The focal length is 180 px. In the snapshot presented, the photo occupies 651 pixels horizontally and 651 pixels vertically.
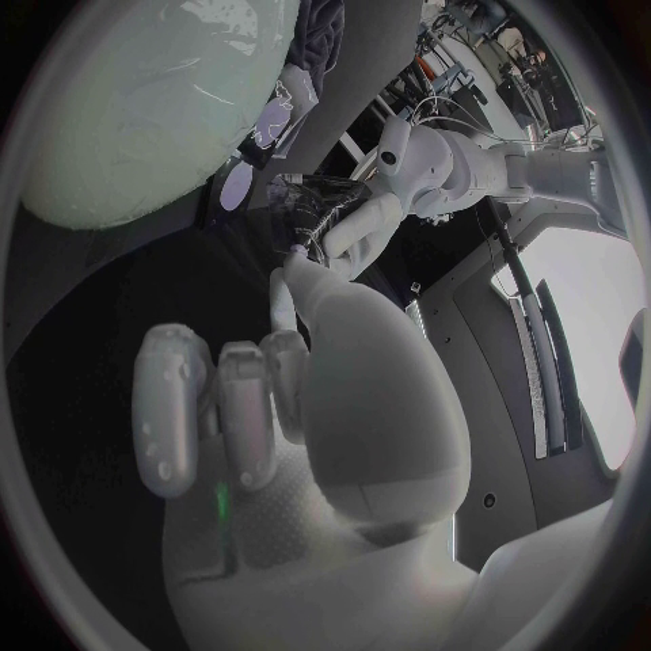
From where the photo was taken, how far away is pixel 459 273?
2135mm

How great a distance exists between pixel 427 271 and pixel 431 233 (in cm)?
48.6

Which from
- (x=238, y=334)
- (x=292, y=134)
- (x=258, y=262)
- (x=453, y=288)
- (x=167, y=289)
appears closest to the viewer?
(x=292, y=134)

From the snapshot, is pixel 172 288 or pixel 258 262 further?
pixel 258 262

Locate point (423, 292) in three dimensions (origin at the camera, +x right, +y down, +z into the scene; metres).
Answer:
(1.677, -0.414, 2.661)

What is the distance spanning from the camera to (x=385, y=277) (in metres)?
2.80

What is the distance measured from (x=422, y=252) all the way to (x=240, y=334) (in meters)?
2.71

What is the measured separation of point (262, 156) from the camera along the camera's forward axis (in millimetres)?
277

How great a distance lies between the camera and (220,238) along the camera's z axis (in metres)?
0.69

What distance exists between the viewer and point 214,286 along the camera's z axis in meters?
0.59

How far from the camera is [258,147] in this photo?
0.827 feet

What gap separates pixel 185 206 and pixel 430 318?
262.2cm

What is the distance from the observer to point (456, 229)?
80.90 inches

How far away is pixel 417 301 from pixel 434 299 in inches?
14.38

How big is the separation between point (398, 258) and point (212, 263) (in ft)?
8.61

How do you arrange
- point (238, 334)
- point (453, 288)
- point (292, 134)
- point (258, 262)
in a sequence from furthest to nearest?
point (453, 288)
point (258, 262)
point (238, 334)
point (292, 134)

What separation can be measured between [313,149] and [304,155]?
0.125ft

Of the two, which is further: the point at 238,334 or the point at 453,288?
the point at 453,288

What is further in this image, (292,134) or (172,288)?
(172,288)

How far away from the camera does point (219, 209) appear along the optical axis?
27.4 centimetres

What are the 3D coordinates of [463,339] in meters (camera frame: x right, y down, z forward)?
(1.500, 0.131, 1.571)

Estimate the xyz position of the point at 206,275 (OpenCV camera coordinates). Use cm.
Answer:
(-41.1, -14.0, 57.7)

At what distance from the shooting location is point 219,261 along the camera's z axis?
643 millimetres
